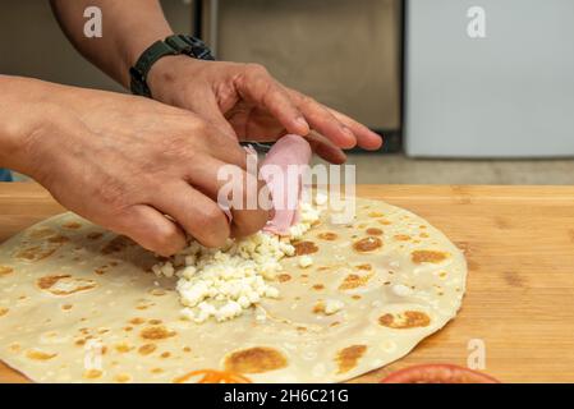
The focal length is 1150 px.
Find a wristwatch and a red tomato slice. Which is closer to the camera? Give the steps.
Wristwatch: at (162, 51), depth ≈ 86.4 cm
Red tomato slice: at (437, 375), depth ≈ 63.1 cm
Compare the depths: 63.1 < 86.4
Closer to the camera: red tomato slice
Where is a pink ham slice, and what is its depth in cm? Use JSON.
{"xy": [285, 179], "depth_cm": 79.0}
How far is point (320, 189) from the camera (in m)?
0.899
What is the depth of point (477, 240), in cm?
80.4
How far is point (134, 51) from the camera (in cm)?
88.8
